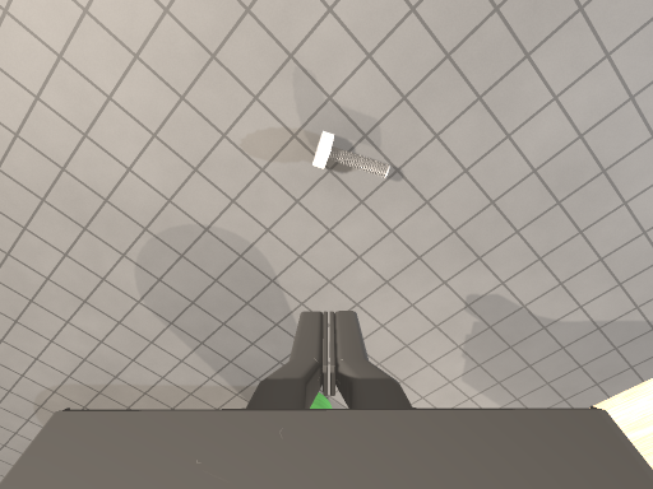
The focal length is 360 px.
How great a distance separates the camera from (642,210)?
0.721ft

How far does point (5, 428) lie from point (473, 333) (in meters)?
0.429

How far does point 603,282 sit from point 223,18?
0.283 meters

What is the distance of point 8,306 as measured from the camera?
26.6 centimetres

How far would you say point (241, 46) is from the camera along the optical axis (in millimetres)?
181

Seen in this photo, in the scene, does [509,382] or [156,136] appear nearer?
[156,136]

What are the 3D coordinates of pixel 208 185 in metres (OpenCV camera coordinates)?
(-0.071, -0.036, 0.217)

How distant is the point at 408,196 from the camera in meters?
0.218

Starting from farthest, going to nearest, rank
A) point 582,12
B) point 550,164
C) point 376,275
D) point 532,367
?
1. point 532,367
2. point 376,275
3. point 550,164
4. point 582,12

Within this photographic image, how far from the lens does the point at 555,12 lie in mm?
172

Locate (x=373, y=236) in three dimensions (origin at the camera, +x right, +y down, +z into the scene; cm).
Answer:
(3.0, -0.5, 23.2)

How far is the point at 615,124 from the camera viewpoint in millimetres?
196

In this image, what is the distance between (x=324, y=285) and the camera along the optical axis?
0.825 feet

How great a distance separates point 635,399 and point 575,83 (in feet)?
5.757

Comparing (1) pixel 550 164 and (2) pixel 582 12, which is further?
(1) pixel 550 164

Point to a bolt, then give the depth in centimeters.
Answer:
[346, 157], 19.5 centimeters

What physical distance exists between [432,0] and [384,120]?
5.7 centimetres

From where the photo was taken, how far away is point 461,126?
0.650 ft
